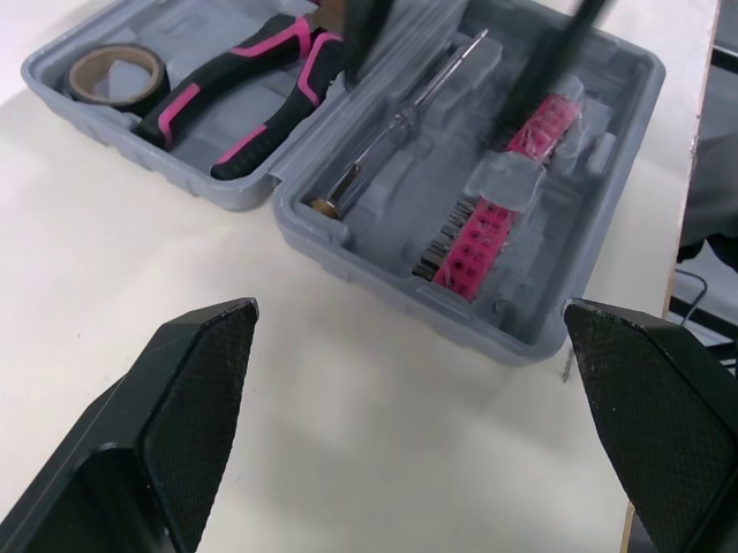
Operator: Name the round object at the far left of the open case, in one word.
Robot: Tape
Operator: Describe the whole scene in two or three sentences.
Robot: An open grey plastic case lies on a white tabletop, holding a roll of tape, a tool with black and pink handles, a screwdriver and a pink holder with metal bits. Two dark gripper fingers reach in from the lower corners, and blurry dark shapes cross the top of the view.
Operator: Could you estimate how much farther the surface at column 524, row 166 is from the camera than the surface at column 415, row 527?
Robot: 0.052 m.
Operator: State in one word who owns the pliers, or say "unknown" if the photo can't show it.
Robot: Unknown
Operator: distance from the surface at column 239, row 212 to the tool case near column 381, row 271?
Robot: 0.068 m.
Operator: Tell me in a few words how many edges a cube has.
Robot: Twelve edges
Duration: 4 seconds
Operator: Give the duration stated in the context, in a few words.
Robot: 4 seconds
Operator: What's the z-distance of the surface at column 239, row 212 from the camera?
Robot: 0.186 m.
